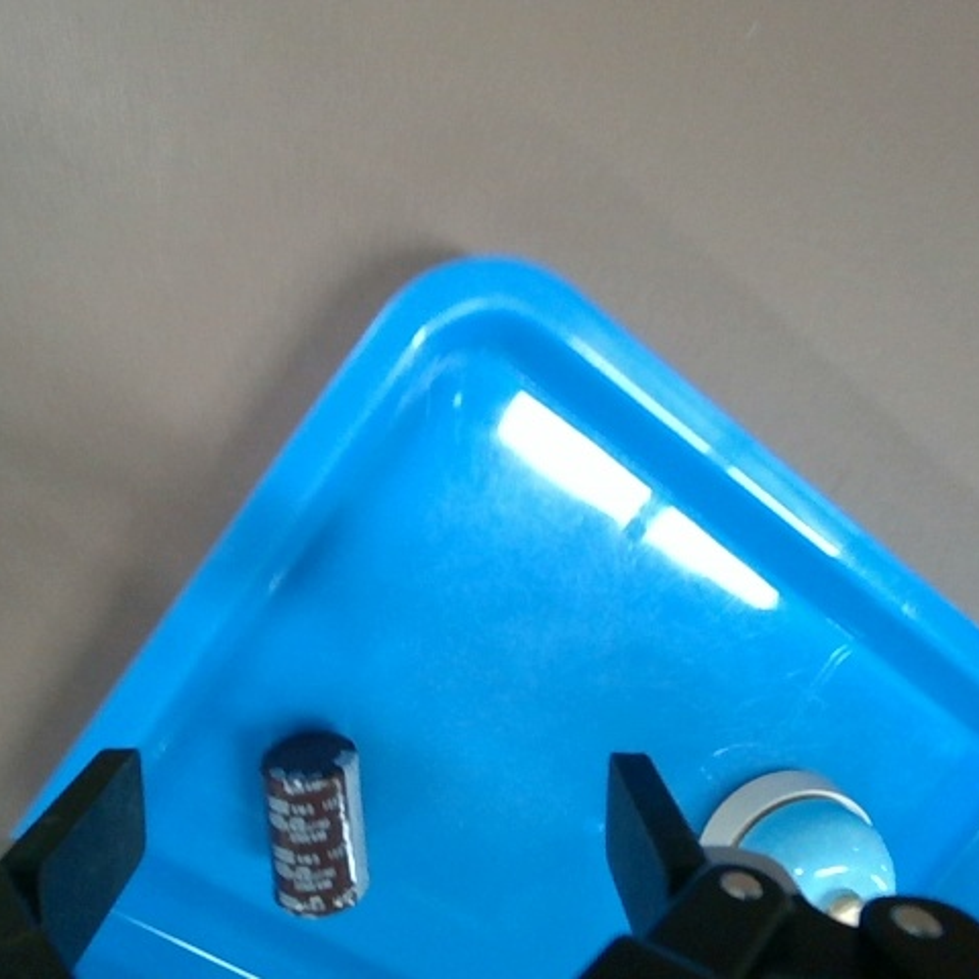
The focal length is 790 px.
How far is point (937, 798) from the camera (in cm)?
30.1
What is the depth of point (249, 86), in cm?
21.3
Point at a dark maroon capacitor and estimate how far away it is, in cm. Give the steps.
Pixel: (311, 769)
Edge pixels: (307, 733), (322, 913)
Size in the image = √((322 − 307)² + (913 − 733)²) = 181 px
Physical size ≈ 5.2 cm
Distance = focal length × physical size / size in the image = 790 × 5.2 / 181 = 22.7 cm
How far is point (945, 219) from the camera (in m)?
0.254
